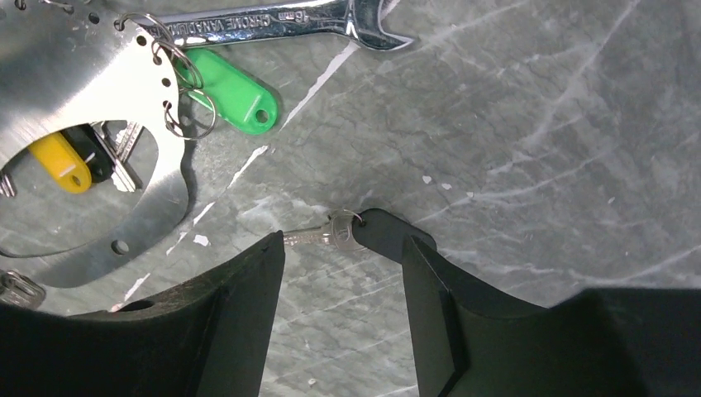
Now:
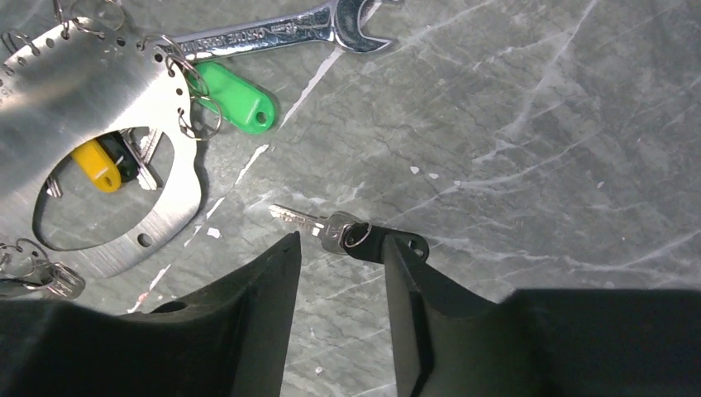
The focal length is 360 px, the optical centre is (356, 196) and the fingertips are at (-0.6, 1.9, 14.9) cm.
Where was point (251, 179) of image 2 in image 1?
[247, 183]
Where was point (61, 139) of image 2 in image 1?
[13, 127]
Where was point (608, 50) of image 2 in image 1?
[635, 64]
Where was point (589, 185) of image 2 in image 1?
[601, 201]
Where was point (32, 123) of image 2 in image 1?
out of view
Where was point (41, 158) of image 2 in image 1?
out of view
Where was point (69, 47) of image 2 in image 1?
[25, 19]
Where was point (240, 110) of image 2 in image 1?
[238, 106]
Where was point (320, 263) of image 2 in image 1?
[319, 274]
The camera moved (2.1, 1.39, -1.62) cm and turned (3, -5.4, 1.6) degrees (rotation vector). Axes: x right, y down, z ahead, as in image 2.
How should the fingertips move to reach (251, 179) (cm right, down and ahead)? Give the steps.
In image 1: (247, 183)
Lens distortion: small
Corrected for the turn = (247, 183) rotated by (-3, 5.4, -1.6) degrees = (283, 204)
Shift in x = 283 − 251 = 32 px
Pixels from centre = 283 − 356 = -73 px
Depth = (focal length × move right − pixels from centre × move ahead) ÷ shift = (360 × 2.1 − (-73) × (-1.62)) ÷ 32 = (756 − 118.26) ÷ 32 = 637.74 ÷ 32 = 19.9 cm
Right of the camera = (x − centre x) × depth ÷ focal length = (251 − 356) × 19.9 ÷ 360 = -5.8 cm
Down from the camera = (y − centre y) × depth ÷ focal length = (179 − 196) × 19.9 ÷ 360 = -0.9 cm
Offset = (right, down, depth) − fingertips = (-5.8, -0.9, 19.9) − (-0.6, 1.9, 14.9) = (-5.2, -2.8, 5.0) cm
Would the fingertips close on that exact spot? no
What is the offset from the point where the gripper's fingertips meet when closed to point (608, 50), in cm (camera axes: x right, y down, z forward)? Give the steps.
In image 1: (635, 64)
Lens distortion: small
Corrected for the turn = (635, 64) rotated by (-3, 5.4, -1.6) degrees = (684, 67)
Shift in x = 684 − 608 = 76 px
Pixels from centre = 684 − 356 = 328 px
Depth = (focal length × move right − pixels from centre × move ahead) ÷ shift = (360 × 2.1 − 328 × (-1.62)) ÷ 76 = (756 − (-531.36)) ÷ 76 = 1287.36 ÷ 76 = 16.9 cm
Right of the camera ≈ 12.0 cm
Down from the camera ≈ -7.0 cm
Offset = (right, down, depth) − fingertips = (12.0, -7.0, 16.9) − (-0.6, 1.9, 14.9) = (12.6, -8.9, 2.0) cm
Would the fingertips close on that exact spot? no
